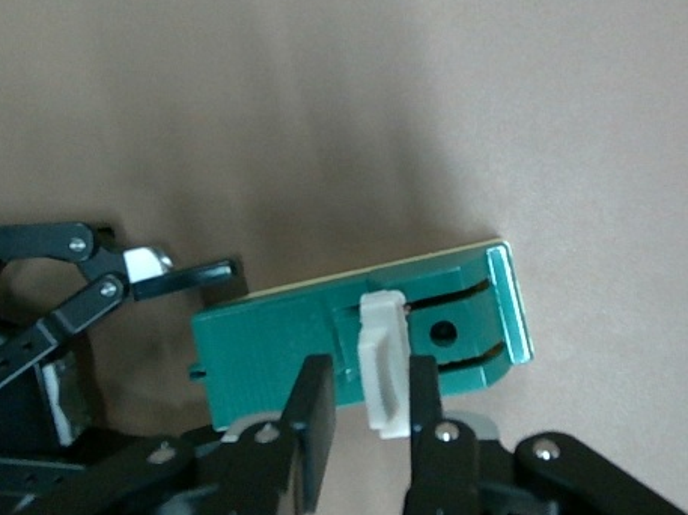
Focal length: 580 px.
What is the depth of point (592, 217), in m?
0.234
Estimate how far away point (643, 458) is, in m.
0.231
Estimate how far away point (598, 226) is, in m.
0.233
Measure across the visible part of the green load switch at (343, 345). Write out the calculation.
Real span ≈ 12.2 cm
Opposite edges: (192, 379), (522, 307)
Span in the image = √((522 - 192)² + (379 - 307)²) = 338 px
